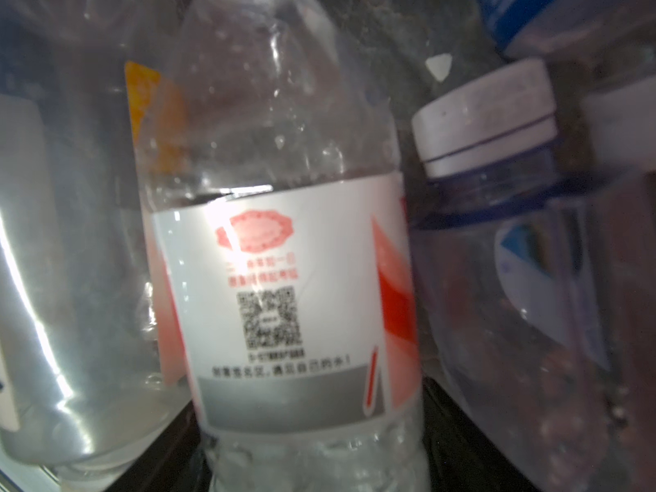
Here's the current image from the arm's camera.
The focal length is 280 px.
**Question:** What's the depth of the white-capped bluish bottle at (485, 123) in this frame (centimeters)? Round it.
**Answer:** 7 centimetres or so.

**Question:** How far apart are the spot at pixel (516, 23) and the spot at pixel (203, 410) in real space, point to point (centimeters)? Round it.
**Answer:** Roughly 11 centimetres.

